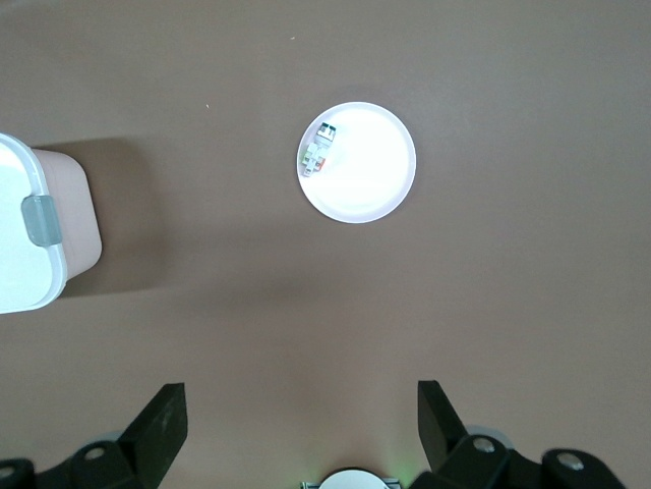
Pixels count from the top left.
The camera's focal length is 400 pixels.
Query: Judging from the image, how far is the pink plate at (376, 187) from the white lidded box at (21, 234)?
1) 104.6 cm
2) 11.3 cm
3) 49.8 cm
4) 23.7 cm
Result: 3
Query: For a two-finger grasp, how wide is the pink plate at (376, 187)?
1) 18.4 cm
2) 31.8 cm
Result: 1
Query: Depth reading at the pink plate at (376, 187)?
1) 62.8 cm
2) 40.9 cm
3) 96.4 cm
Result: 1
